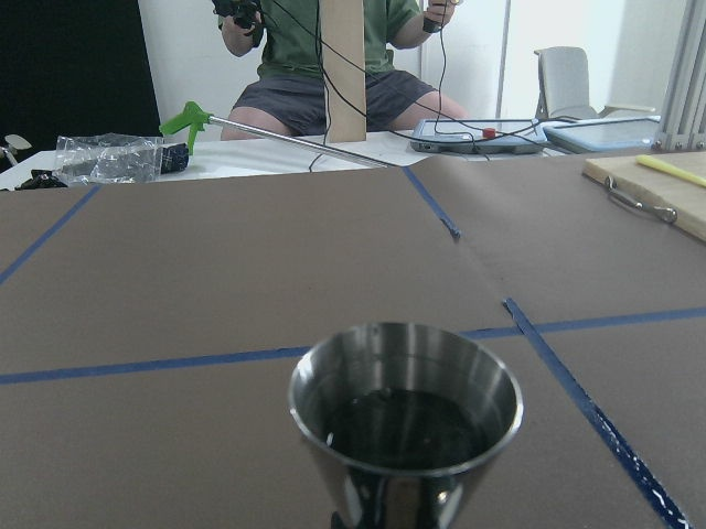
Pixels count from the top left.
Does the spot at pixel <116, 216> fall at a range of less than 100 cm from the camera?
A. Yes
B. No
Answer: A. Yes
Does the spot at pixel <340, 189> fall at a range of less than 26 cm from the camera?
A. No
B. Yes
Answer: A. No
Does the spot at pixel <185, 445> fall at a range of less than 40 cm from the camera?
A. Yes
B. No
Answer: A. Yes
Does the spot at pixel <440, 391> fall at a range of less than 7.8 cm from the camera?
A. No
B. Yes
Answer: A. No
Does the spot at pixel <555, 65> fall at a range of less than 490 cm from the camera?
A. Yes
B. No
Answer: A. Yes
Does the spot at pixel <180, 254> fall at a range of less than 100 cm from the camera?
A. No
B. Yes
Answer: B. Yes
